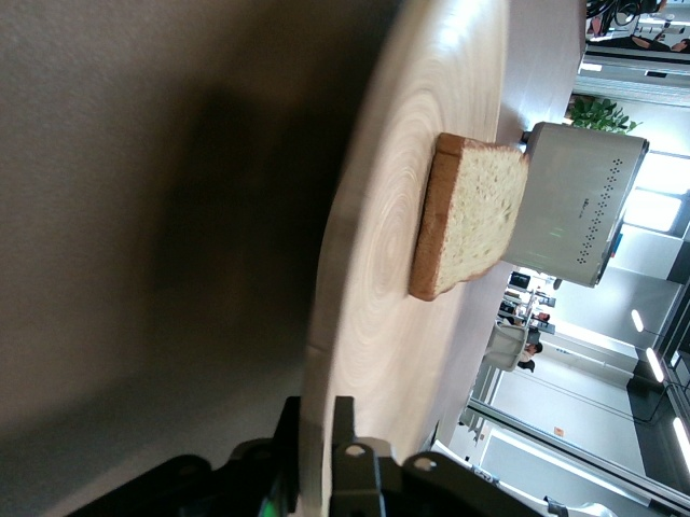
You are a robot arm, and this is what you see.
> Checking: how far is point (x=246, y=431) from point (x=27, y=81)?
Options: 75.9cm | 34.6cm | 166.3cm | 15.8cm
15.8cm
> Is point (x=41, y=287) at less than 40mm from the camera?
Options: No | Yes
No
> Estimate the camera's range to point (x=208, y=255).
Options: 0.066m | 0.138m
0.138m
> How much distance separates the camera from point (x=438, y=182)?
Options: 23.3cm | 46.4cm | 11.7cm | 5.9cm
23.3cm
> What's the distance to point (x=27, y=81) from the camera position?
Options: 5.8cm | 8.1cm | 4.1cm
8.1cm
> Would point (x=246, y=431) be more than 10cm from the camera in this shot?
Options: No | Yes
Yes
